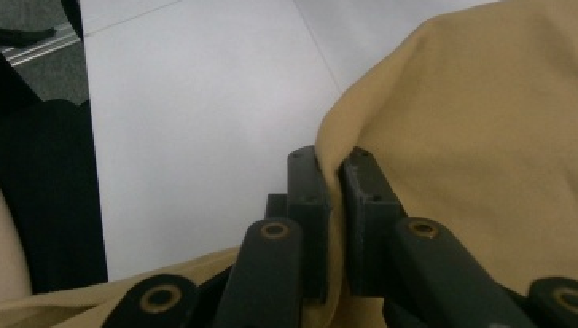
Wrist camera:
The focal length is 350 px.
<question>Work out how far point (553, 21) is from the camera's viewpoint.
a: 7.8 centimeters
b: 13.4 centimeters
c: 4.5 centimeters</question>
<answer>b: 13.4 centimeters</answer>
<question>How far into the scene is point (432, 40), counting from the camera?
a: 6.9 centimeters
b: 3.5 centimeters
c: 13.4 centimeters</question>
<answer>c: 13.4 centimeters</answer>
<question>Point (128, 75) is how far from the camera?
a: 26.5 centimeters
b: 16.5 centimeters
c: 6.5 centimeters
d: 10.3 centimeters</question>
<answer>b: 16.5 centimeters</answer>
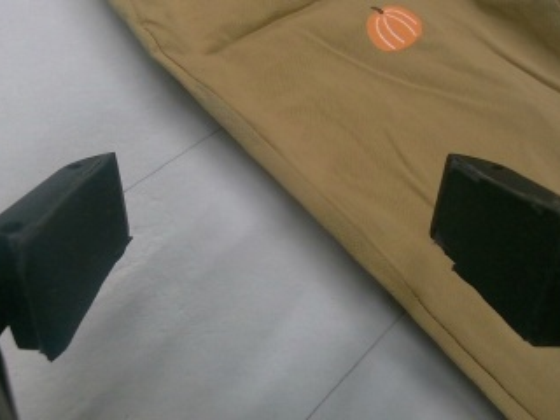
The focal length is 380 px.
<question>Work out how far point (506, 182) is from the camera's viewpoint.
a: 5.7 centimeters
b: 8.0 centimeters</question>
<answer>b: 8.0 centimeters</answer>
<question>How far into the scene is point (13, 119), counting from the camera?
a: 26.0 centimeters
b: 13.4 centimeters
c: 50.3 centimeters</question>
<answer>b: 13.4 centimeters</answer>
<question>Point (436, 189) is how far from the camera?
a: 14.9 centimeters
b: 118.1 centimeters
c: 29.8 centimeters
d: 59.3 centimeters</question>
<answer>a: 14.9 centimeters</answer>
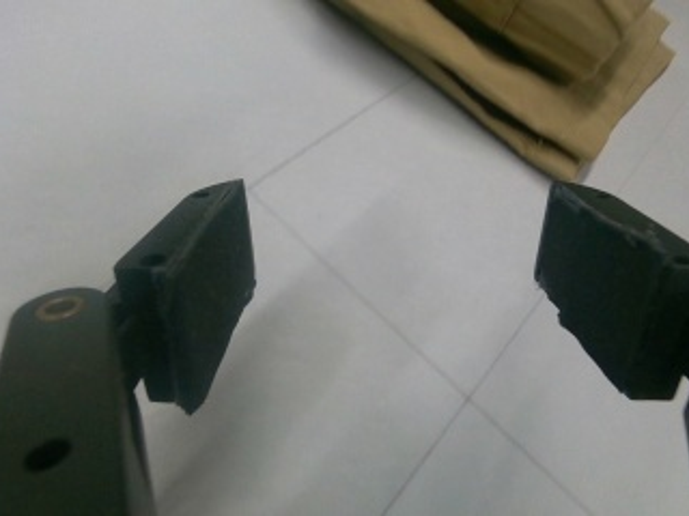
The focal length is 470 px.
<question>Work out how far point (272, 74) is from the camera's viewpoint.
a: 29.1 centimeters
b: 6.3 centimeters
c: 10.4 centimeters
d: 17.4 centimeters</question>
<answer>d: 17.4 centimeters</answer>
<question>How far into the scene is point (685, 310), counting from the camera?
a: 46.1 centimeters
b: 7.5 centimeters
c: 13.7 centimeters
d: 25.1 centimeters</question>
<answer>b: 7.5 centimeters</answer>
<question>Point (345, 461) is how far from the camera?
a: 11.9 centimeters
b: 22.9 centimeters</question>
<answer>a: 11.9 centimeters</answer>
